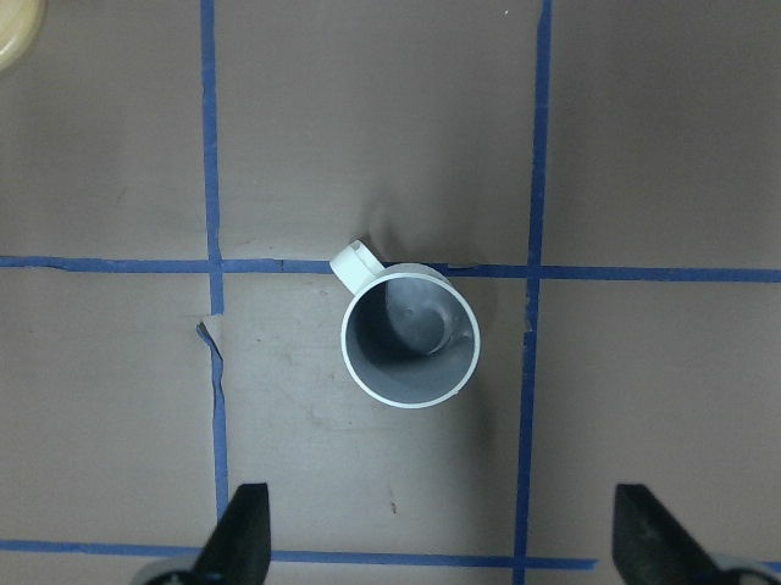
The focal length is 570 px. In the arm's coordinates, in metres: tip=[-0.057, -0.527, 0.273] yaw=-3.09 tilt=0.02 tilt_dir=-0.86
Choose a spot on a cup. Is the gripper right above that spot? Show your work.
Cup: pixel (410, 332)
Going straight down, the gripper lands at: (418, 335)
Error right in the image ~ -0.006 m
Error up in the image ~ 0.003 m
Image right, in the arm's axes = (cos(yaw), sin(yaw)) = (cos(-3.09), sin(-3.09)) = (-0.999, -0.052)
Image up, in the arm's axes = (-sin(yaw), cos(yaw)) = (0.052, -0.999)
Move = error right * image right + error up * image up = -0.006 * (-0.999, -0.052) + 0.003 * (0.052, -0.999) = (0.006, -0.003) m
Goal = tip + move = (-0.057, -0.527) + (0.006, -0.003) = (-0.051, -0.530) m
Length of the move = sqrt(0.006**2 + (-0.003)**2) = 0.007 m
Lined up (within 0.02 m)? 0.007 < 0.02, so yes
